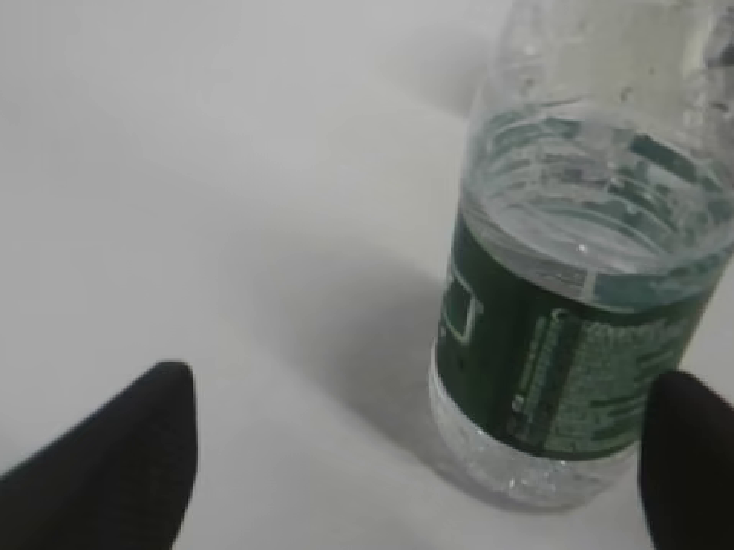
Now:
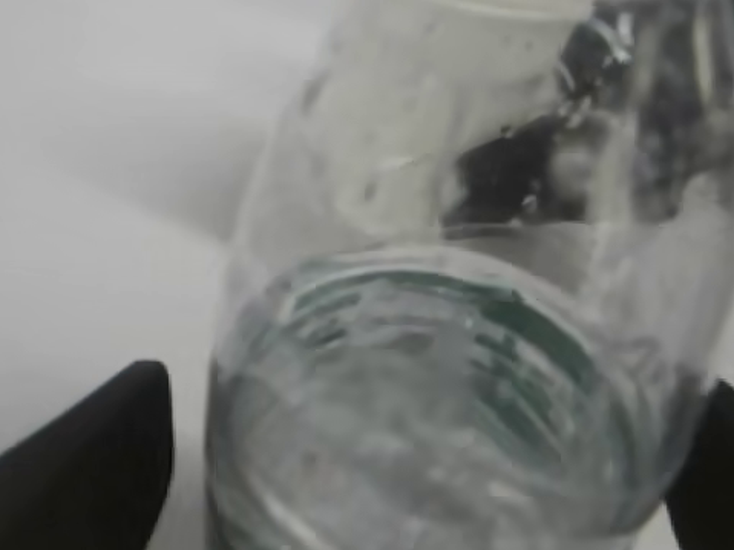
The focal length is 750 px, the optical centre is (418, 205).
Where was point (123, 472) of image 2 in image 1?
on the gripper
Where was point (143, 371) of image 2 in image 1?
on the gripper
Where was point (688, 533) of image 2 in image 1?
on the gripper
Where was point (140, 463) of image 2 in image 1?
on the gripper
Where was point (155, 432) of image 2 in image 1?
on the gripper
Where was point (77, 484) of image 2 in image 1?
on the gripper
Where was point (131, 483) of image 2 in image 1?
on the gripper
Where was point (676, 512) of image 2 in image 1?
on the gripper
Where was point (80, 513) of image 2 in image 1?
on the gripper
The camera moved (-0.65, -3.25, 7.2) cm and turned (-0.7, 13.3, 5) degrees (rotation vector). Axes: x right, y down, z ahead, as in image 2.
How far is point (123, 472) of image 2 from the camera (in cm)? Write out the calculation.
In image 1: it moves with the camera, so can't triangulate
Depth ≈ 10.0 cm
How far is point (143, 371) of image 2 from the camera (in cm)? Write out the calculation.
In image 1: it moves with the camera, so can't triangulate
Depth ≈ 11.0 cm
